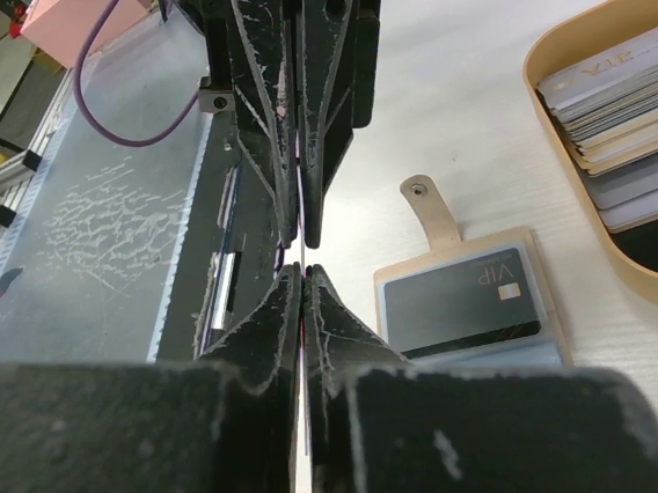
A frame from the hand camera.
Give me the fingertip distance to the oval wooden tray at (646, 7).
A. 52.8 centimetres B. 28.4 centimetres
B.
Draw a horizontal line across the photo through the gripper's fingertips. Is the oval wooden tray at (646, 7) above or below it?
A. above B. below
A.
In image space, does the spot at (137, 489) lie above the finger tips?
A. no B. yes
A.
